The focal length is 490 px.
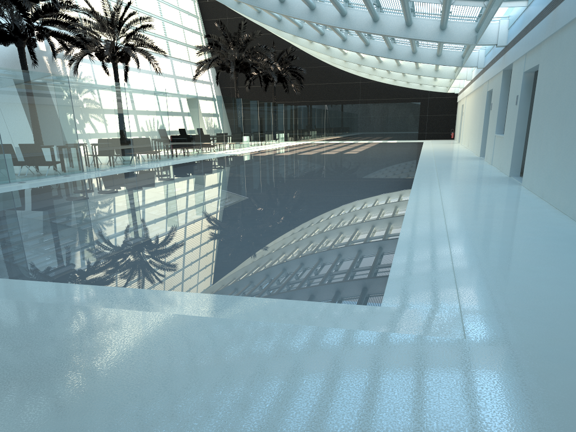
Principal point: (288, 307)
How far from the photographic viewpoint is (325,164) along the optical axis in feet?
55.1

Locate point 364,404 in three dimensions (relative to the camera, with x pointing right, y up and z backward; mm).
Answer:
(361, -458, -2306)

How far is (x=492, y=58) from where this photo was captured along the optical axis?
16.6 meters

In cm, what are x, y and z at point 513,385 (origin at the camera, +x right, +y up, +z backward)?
(113, -39, -245)

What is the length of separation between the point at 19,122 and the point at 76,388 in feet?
40.6

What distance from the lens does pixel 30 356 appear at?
9.38 feet

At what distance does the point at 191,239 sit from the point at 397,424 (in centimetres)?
438

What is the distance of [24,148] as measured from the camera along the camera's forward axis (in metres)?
12.5

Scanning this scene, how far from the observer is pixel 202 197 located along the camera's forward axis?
31.0 feet

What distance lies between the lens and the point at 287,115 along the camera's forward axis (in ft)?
116

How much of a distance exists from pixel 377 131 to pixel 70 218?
33.5 m

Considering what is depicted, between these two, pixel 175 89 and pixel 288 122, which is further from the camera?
pixel 288 122

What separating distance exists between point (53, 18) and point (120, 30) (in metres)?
3.91

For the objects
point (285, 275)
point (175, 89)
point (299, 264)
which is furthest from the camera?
point (175, 89)

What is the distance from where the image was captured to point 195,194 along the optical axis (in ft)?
32.6

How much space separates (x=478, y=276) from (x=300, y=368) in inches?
89.3

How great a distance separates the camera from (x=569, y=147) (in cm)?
694

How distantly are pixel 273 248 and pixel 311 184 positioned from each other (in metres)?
6.19

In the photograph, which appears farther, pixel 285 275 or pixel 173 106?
pixel 173 106

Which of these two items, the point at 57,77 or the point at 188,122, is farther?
the point at 188,122

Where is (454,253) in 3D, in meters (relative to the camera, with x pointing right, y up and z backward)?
(1.68, 0.54, -4.94)

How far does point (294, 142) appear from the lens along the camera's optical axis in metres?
37.2

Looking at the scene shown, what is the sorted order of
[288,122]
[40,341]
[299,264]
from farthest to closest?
[288,122] > [299,264] > [40,341]
